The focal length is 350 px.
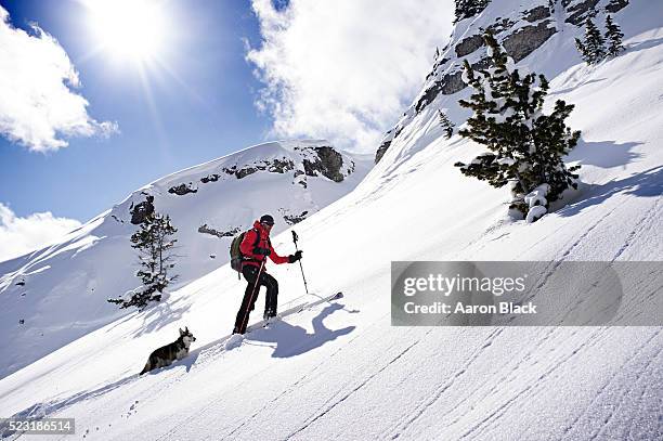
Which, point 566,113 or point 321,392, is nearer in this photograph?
point 321,392

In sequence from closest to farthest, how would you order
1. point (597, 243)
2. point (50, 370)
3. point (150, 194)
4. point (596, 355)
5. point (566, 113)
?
point (596, 355), point (597, 243), point (566, 113), point (50, 370), point (150, 194)

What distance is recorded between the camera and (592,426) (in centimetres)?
215

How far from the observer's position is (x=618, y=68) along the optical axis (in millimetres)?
22953

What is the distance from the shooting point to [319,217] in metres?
22.3

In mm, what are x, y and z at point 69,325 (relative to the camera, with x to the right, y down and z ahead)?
(-26542, 10661, 35156)

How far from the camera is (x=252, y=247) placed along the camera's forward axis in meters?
6.87

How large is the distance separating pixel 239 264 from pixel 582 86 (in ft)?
81.3

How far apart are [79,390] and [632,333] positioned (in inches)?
357

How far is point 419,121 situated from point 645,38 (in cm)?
2557

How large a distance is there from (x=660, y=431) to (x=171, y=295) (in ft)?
73.9

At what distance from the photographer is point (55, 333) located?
113 feet

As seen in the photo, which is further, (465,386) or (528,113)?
(528,113)

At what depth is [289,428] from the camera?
10.4 ft

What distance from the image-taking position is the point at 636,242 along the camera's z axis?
3.98 metres

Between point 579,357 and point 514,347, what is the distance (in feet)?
1.73

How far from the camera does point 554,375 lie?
268cm

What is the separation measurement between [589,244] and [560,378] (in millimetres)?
2443

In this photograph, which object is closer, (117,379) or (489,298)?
(489,298)

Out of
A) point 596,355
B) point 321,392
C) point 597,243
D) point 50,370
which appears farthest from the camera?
point 50,370

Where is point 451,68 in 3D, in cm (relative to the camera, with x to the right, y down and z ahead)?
(1991, -2522, 5762)

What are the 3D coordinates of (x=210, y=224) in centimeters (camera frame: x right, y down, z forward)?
(-1869, 67, 5362)

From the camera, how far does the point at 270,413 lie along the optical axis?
11.5ft
